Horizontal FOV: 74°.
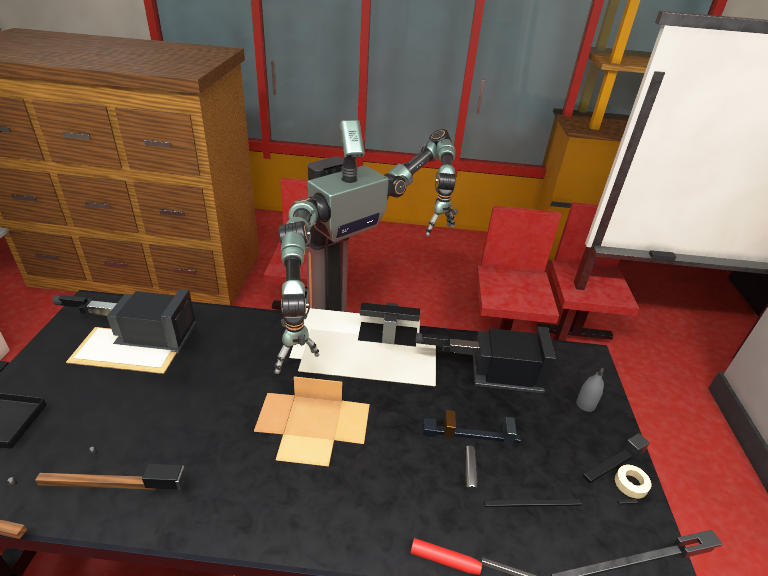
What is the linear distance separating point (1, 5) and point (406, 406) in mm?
4962

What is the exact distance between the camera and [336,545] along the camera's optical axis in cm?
141.2

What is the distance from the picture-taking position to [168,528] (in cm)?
142.0

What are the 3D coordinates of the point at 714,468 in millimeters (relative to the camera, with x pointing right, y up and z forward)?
(1760, -961, 2710)

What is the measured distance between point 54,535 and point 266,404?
0.683 meters

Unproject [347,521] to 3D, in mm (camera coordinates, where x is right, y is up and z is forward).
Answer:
(-105, -674, 1469)

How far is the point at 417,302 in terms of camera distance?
370.1 cm

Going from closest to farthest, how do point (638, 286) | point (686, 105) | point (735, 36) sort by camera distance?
point (735, 36) → point (686, 105) → point (638, 286)

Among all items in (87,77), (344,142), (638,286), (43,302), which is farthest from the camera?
(638,286)

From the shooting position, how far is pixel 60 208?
3134 millimetres

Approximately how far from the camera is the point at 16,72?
2644 millimetres

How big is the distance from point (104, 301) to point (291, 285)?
1090 mm

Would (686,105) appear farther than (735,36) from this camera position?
Yes

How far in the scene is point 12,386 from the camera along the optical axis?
1.784 metres

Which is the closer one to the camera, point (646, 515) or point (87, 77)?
point (646, 515)

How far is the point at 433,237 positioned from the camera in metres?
4.459

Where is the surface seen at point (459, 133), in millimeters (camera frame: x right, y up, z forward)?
(606, 1241, 4087)

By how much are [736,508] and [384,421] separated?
201.1cm

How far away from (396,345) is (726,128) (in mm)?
1968

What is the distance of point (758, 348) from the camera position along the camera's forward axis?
280.8 cm

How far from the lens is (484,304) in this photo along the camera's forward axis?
2.943 meters

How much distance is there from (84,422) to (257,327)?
692 millimetres

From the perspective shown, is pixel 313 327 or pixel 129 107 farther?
pixel 129 107
